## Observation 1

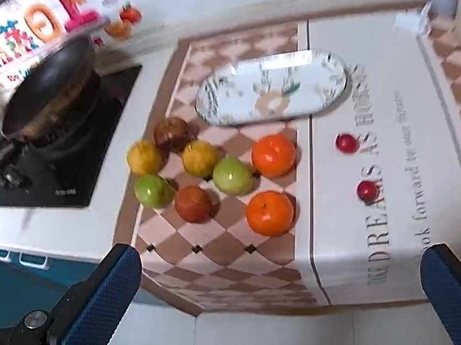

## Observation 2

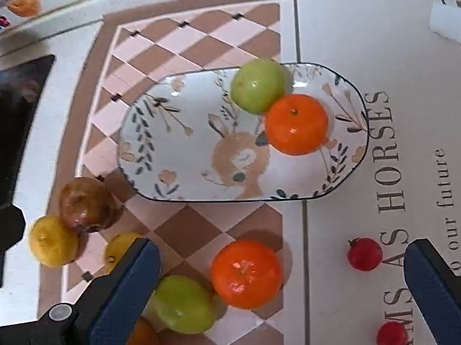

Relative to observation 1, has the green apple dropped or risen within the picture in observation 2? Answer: risen
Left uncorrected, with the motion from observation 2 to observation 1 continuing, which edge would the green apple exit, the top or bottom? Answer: bottom
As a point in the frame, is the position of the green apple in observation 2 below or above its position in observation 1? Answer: above
